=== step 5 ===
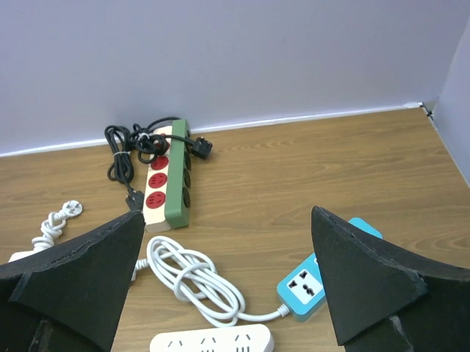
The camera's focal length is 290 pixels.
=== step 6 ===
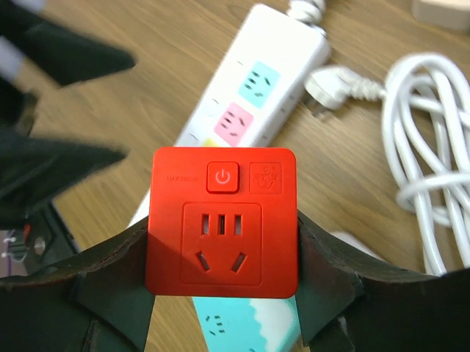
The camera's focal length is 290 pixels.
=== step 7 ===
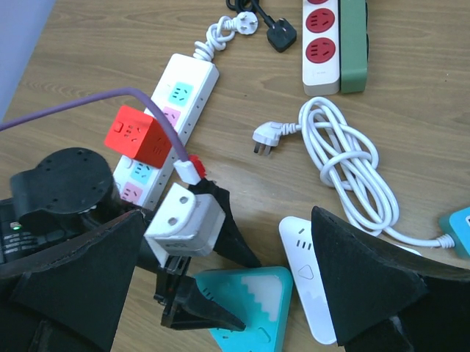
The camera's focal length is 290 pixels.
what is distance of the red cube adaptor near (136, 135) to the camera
About 362 millimeters.
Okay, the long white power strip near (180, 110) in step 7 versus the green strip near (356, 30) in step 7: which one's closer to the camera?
It's the green strip.
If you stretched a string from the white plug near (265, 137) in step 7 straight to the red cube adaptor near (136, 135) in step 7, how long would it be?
Somewhere around 163 millimeters.
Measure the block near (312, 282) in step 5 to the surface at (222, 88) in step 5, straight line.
Looks like 401 millimeters.
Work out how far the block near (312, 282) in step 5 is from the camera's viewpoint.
Depth: 364 millimeters.
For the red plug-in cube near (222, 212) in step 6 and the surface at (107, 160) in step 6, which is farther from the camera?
I think the surface at (107, 160) in step 6.
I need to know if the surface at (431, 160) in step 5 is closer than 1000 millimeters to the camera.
yes
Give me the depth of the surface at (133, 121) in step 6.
386 millimeters from the camera.
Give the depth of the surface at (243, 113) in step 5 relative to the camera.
That's 628 millimeters.
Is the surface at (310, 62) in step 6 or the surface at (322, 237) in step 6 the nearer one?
The closer one is the surface at (322, 237) in step 6.
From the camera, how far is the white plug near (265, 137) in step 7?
Estimated at 369 millimeters.
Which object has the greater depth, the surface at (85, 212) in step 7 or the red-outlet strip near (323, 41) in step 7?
The red-outlet strip near (323, 41) in step 7, it's more distant.
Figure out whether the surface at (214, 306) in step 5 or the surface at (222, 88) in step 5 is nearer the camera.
Going with the surface at (214, 306) in step 5.
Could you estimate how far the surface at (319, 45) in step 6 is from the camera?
It's about 231 millimeters away.
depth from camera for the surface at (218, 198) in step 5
It's 521 millimeters away.
